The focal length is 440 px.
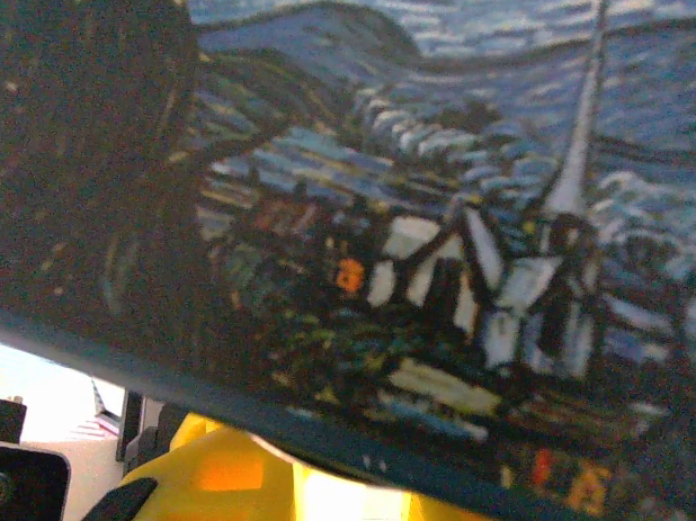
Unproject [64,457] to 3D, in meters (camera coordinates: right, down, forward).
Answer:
(-0.092, 0.064, 0.142)

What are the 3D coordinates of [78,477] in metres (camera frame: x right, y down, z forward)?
(-0.093, 0.075, 0.150)

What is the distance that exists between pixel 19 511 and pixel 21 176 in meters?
0.130

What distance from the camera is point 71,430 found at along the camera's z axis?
64.4 cm

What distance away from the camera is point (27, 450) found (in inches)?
5.22

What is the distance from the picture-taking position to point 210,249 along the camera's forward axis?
43mm

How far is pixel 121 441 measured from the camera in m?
0.168

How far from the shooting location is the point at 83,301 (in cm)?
4.4

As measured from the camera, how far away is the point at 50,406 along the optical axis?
24.61 inches

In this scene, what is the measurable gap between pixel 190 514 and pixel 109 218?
0.038 meters

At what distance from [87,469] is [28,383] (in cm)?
58.1

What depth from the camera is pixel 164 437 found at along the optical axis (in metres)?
0.150

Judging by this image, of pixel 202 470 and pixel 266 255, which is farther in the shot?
pixel 202 470

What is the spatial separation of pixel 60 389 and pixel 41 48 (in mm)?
737

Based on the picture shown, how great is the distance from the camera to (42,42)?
0.047 meters

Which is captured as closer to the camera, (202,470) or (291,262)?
(291,262)

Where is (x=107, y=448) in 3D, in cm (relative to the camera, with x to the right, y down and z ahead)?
(-9.1, 7.1, 16.5)

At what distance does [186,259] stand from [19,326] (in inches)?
0.74

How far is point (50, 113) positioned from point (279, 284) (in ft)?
0.100

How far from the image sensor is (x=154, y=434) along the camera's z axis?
0.152m

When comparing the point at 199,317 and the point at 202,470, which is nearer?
the point at 199,317
